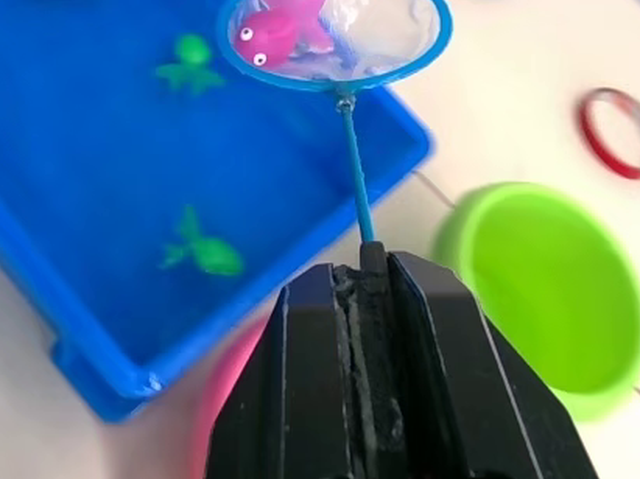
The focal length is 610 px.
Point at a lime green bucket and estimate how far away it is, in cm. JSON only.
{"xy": [550, 276], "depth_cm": 34.1}
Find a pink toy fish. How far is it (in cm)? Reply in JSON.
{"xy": [270, 34], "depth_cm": 19.9}
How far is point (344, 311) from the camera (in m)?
0.077
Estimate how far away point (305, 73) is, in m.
0.195
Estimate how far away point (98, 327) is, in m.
0.222
